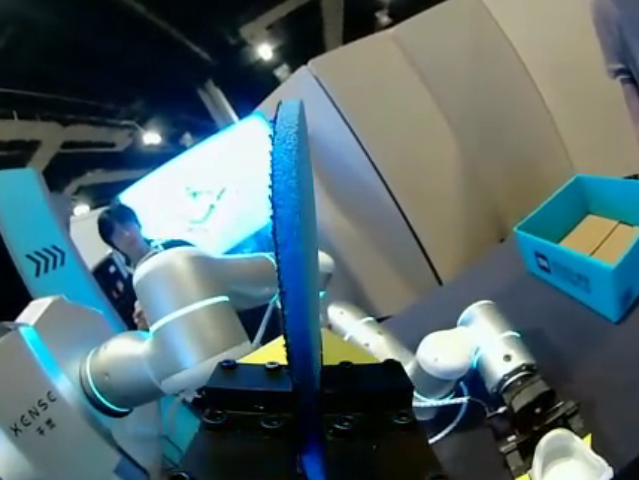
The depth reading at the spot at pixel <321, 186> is 2.04 m.
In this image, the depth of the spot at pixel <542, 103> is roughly 1.79 m.
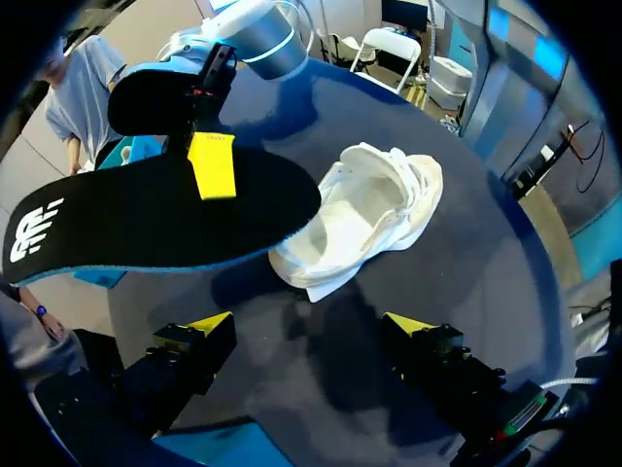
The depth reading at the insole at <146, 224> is 0.07 m.
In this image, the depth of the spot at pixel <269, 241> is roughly 0.11 m.
